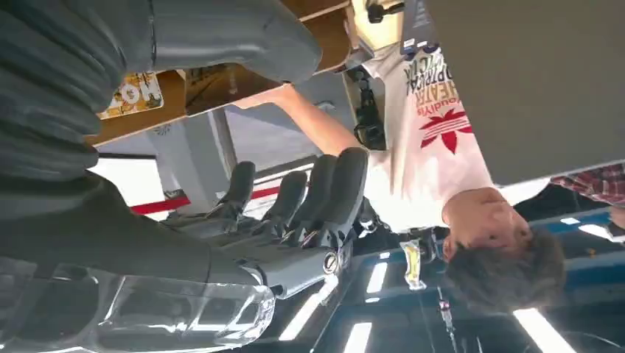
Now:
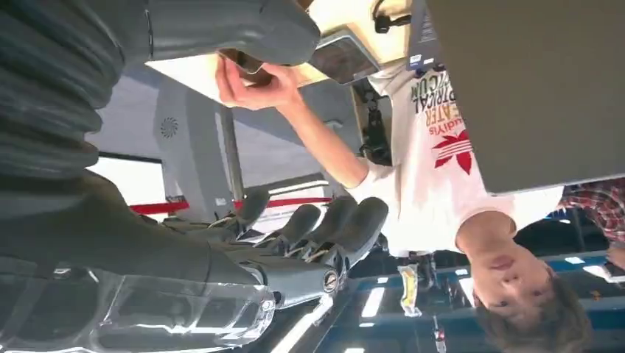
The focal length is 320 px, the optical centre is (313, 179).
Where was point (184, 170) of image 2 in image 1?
[182, 167]
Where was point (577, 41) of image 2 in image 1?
[574, 28]
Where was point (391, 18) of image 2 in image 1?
[384, 7]
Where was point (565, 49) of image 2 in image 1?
[563, 37]
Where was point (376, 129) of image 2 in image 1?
[370, 108]
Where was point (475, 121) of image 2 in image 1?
[479, 116]
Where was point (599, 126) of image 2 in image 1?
[599, 114]
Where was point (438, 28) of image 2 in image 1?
[436, 20]
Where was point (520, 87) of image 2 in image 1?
[521, 79]
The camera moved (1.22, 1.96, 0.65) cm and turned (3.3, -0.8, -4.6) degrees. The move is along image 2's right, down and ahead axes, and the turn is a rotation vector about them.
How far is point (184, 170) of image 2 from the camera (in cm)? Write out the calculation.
Same point in image 1: (182, 167)
Lens distortion: small
Without the rotation = (182, 167) rotated by (-3.3, 0.8, 4.6) degrees = (188, 175)
Disparity in y = 175 - 170 = 5 px, too small to triangulate
Depth by eye ≈ 124.4 cm
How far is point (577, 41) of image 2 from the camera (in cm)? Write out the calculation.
Same point in image 1: (574, 28)
Lens distortion: small
Without the rotation = (574, 28) rotated by (-3.3, 0.8, 4.6) degrees = (586, 69)
Disparity in y = 69 - 41 = 28 px
Pixels from centre = 69 - 179 = -110 px
Depth = (focal length × move down - pixels from centre × move ahead) / disparity = (320 × 1.96 - (-110) × 0.65) / 28 = (627.2 - (-71.5)) / 28 = 698.7 / 28 = 25.0 cm
